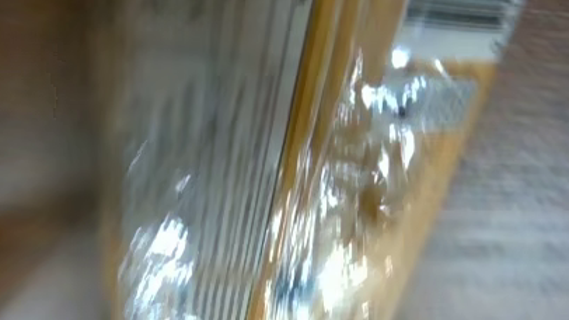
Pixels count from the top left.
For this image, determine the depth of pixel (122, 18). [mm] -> Approx. 109 millimetres
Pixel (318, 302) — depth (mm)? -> Approx. 148 millimetres
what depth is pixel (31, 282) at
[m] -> Approx. 0.148 metres
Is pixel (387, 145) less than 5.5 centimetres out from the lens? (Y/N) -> N
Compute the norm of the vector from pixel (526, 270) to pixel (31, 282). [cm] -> Approx. 17.2 centimetres
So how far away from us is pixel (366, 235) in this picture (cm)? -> Approx. 13.9 centimetres
